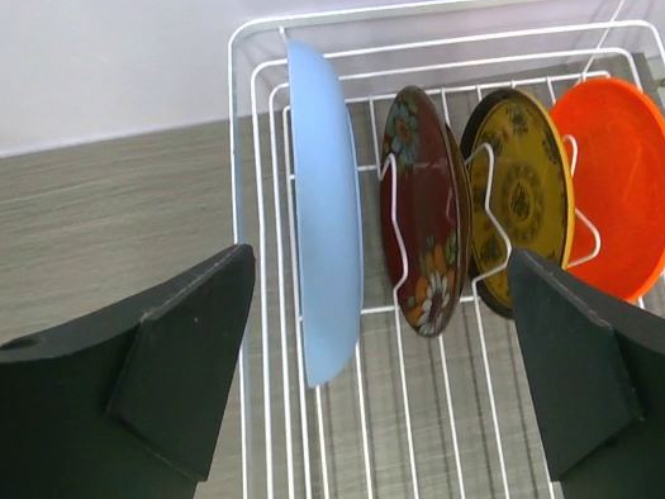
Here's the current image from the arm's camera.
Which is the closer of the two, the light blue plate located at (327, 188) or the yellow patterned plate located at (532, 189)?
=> the light blue plate
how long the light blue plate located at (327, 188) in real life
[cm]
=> 16.4 cm
